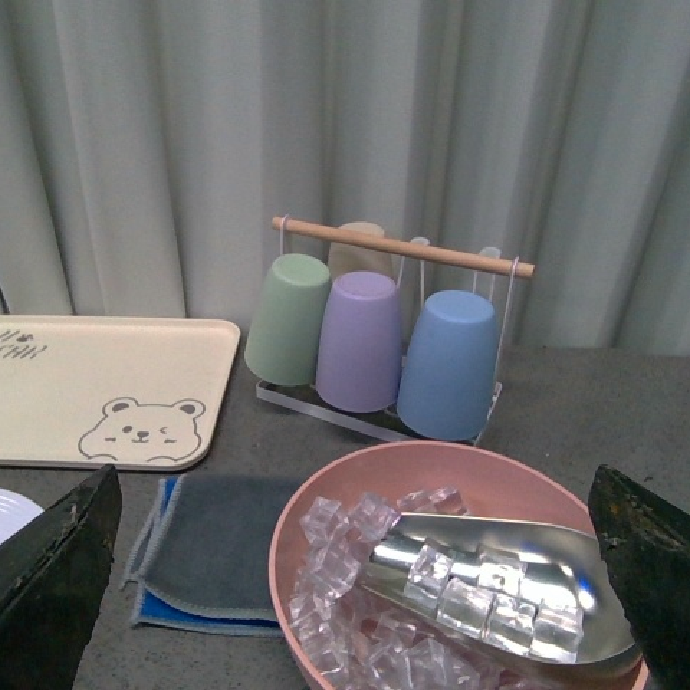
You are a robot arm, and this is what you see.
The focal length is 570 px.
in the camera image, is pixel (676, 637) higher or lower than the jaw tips In the camera image, pixel (676, 637) appears lower than the jaw tips.
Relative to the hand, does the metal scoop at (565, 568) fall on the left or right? I'd say right.
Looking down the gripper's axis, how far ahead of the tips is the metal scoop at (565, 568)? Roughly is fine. Roughly 13 centimetres.
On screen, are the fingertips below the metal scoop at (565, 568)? No.
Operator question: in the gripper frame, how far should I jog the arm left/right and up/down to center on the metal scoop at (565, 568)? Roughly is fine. The gripper should go 14 centimetres right and 18 centimetres down.
